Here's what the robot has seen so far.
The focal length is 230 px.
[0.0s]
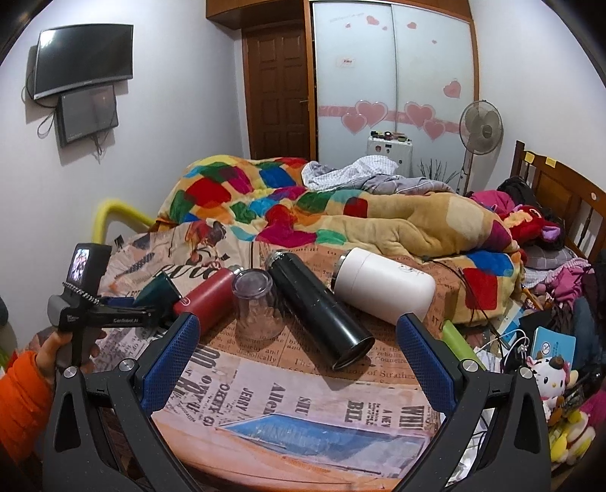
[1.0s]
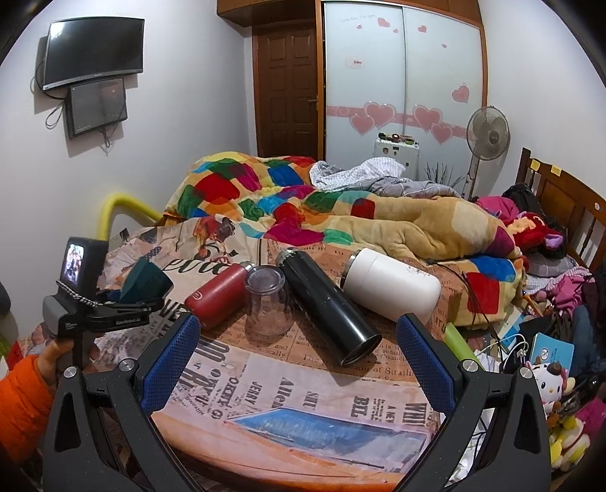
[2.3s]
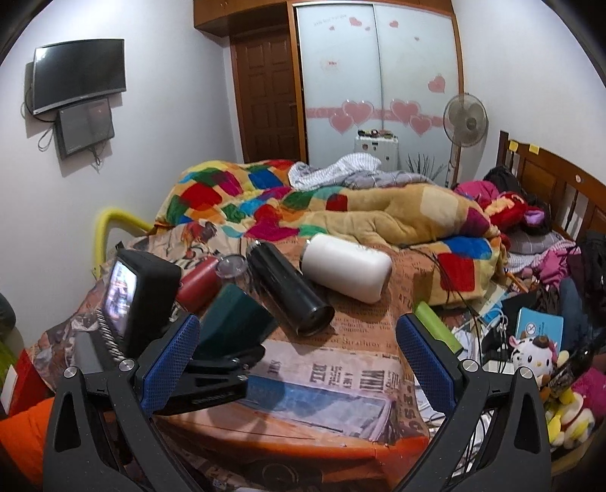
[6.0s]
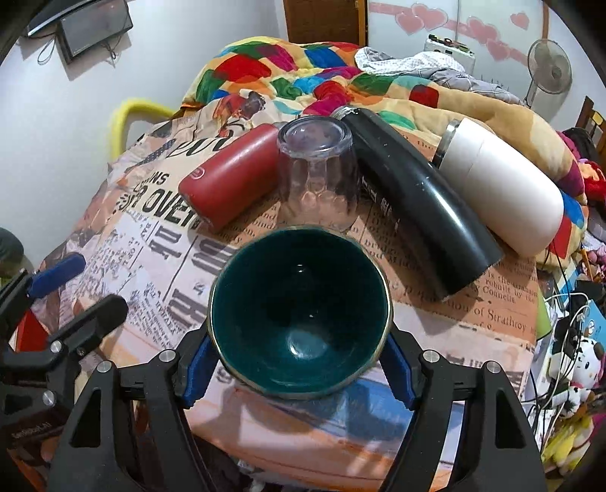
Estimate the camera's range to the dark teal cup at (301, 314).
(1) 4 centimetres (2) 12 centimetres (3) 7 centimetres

2

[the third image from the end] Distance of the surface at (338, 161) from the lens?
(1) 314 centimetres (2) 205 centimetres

2

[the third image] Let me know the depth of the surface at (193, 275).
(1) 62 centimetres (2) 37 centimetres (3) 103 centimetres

2

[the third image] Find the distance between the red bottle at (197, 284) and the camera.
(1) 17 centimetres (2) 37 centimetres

2

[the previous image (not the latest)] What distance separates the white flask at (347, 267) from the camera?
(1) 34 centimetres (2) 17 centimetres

1

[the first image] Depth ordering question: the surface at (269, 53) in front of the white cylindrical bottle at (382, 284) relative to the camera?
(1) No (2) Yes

1

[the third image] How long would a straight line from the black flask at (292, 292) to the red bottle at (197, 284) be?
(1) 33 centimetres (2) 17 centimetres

2

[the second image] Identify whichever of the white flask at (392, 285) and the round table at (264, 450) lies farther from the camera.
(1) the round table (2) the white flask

2

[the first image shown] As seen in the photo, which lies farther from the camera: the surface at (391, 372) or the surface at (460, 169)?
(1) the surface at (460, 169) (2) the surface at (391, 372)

1

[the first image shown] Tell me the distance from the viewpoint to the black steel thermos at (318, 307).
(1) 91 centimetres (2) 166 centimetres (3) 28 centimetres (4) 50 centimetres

3

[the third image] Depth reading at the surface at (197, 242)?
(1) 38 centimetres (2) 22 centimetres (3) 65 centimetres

3

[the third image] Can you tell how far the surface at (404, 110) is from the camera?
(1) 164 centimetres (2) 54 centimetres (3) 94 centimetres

1

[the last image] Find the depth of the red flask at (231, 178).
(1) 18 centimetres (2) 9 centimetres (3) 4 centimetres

1

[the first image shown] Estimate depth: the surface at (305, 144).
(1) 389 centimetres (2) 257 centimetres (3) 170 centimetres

2

